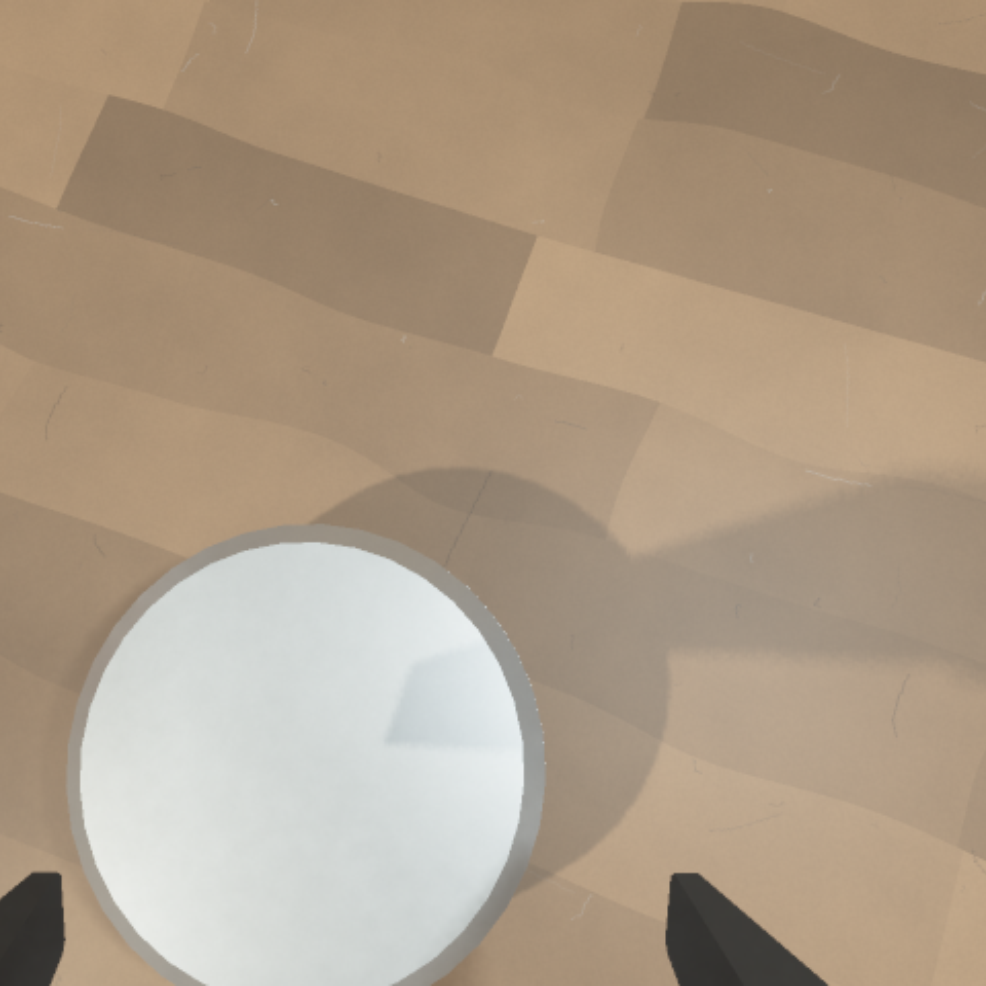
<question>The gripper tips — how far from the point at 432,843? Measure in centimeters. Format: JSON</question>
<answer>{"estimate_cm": 4.3}</answer>
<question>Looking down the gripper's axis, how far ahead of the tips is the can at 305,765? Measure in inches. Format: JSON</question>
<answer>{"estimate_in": 1.8}</answer>
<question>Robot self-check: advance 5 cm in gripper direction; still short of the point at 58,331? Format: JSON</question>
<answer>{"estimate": true}</answer>
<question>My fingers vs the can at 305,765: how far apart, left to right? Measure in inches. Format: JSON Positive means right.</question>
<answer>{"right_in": -0.4}</answer>
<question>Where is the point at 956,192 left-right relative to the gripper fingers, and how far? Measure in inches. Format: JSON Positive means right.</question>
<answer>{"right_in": 5.2}</answer>
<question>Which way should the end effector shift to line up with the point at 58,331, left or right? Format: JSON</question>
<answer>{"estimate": "left"}</answer>
